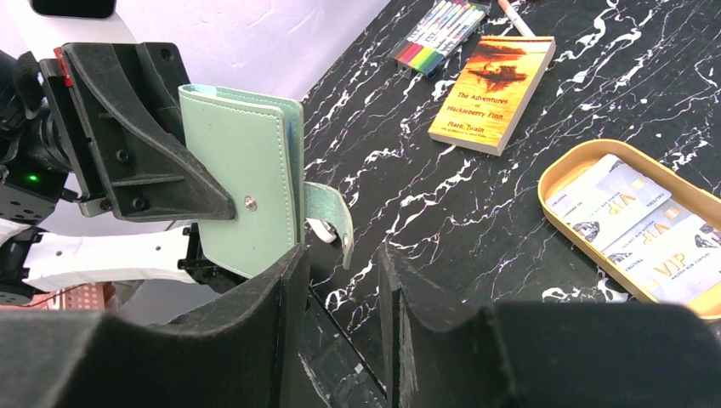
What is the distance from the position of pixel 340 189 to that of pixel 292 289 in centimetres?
47.8

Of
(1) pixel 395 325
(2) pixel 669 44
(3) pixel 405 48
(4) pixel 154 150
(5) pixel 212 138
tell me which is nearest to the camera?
(1) pixel 395 325

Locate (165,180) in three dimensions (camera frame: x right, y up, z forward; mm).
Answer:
(-110, 15, 206)

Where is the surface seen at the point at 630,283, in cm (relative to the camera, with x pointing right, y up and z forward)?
(23.5, -6.6, 31.9)

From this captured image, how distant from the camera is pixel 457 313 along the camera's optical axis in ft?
0.244

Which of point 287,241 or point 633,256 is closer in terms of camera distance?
point 287,241

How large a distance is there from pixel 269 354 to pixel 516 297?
1.222 feet

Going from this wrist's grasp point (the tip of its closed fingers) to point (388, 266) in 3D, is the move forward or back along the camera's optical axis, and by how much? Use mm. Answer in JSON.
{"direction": "back", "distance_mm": 36}

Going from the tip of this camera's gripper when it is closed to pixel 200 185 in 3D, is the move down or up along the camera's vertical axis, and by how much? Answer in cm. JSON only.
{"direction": "up", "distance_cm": 2.9}

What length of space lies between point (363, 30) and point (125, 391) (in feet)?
2.600

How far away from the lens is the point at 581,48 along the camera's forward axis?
481 mm

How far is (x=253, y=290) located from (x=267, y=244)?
0.105m

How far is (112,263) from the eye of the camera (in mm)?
458

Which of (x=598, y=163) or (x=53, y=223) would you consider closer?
(x=598, y=163)

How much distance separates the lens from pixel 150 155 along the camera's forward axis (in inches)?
8.24

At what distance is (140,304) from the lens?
723mm

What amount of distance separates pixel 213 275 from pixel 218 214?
30.3 cm

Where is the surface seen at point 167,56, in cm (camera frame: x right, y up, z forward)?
(-12.1, 9.5, 22.8)

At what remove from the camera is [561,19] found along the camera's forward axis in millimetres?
515

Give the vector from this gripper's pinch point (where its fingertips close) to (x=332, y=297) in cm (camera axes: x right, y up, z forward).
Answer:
(-3.1, -10.6, 36.1)

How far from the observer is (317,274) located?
0.539 metres

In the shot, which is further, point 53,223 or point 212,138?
point 53,223

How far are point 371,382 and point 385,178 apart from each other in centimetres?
27.8

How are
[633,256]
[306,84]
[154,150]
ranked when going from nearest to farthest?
[154,150] < [633,256] < [306,84]

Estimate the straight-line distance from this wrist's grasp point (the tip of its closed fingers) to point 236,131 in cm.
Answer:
7.8

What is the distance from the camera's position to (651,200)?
35.0cm

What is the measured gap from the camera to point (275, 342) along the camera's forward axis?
0.089 m
